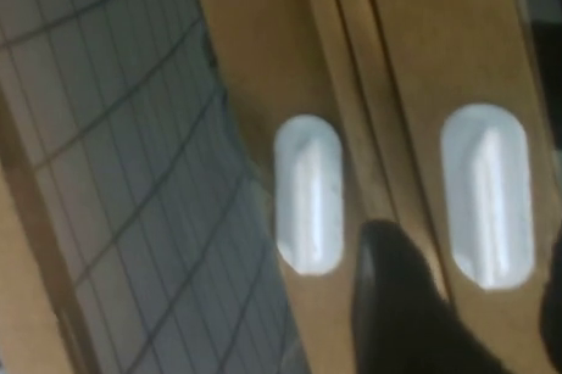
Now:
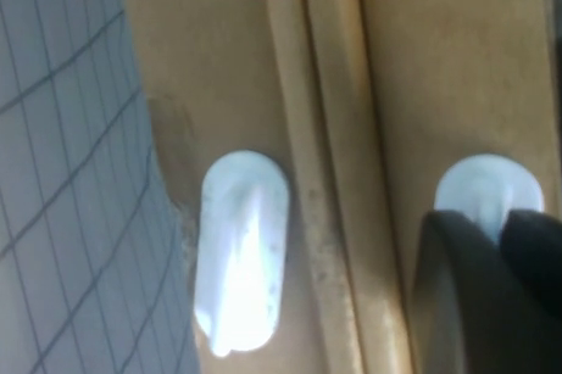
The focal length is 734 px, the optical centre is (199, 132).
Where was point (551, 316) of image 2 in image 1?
on the gripper
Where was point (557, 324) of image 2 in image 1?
on the gripper
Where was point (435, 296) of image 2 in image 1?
on the gripper
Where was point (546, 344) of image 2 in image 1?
on the gripper
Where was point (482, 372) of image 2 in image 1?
on the gripper
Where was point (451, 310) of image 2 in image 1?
on the gripper
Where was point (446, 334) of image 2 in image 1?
on the gripper
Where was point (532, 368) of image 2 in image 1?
on the gripper
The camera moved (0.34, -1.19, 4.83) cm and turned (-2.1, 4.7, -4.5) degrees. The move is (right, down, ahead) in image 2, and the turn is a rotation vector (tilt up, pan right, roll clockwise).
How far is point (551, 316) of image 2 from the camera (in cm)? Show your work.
In image 1: it moves with the camera, so can't triangulate
Depth ~ 8.4 cm
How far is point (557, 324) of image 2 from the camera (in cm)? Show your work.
In image 1: it moves with the camera, so can't triangulate
Depth ~ 8.2 cm
